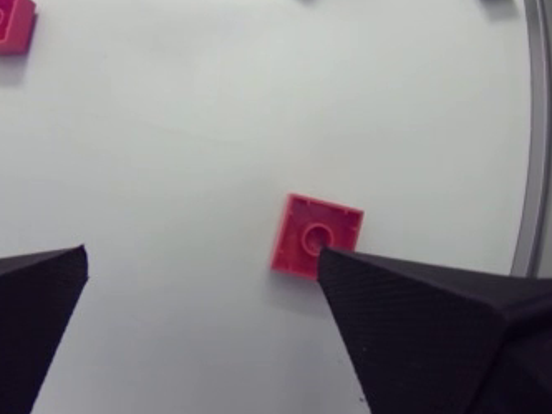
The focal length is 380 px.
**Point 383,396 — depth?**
Roughly 77 mm.

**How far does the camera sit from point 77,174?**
Roughly 166 mm.

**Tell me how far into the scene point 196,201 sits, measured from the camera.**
Roughly 170 mm.

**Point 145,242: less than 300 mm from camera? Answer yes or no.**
Yes.

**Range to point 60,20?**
Roughly 162 mm.

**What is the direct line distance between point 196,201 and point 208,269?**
Roughly 32 mm.

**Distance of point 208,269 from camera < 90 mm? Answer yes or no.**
No.

